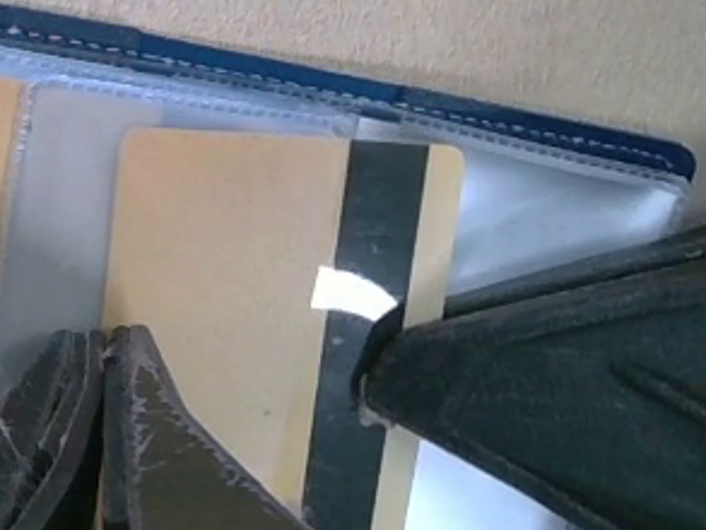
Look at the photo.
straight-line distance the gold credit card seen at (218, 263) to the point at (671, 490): 7 cm
